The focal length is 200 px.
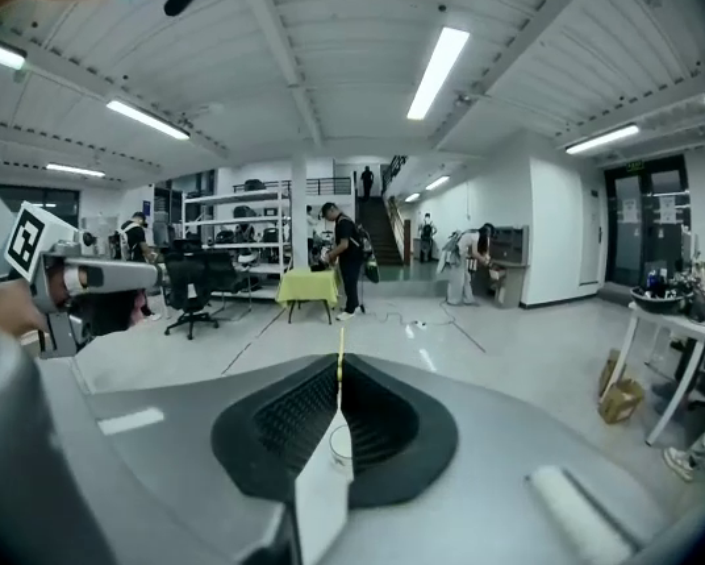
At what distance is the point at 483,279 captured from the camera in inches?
138.52

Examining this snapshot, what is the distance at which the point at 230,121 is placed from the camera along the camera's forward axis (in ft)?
7.031

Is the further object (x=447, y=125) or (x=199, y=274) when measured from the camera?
(x=447, y=125)

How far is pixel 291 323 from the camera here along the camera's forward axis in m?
2.622

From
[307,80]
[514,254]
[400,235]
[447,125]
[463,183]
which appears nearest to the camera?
[307,80]

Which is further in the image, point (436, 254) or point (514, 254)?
point (436, 254)

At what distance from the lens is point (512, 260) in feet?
9.447

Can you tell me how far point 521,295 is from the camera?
9.096 feet

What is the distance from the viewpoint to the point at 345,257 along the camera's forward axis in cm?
263.8

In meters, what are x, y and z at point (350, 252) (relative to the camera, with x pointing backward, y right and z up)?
(-2.588, -0.026, 0.398)

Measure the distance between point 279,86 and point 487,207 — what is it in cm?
418.5

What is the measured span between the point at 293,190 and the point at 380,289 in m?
2.452

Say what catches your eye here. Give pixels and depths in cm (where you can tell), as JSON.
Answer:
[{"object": "spoon", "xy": [340, 381]}, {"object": "yellow-covered table", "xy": [307, 286], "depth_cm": 241.9}, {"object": "cup", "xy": [340, 445]}]

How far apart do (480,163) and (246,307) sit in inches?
211.85

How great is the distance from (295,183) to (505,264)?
153.28 inches

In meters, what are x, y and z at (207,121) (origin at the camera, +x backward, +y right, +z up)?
(-1.981, -2.200, 2.366)

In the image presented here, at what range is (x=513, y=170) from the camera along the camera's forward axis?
258.3 centimetres

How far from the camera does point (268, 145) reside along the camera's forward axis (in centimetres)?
309.0
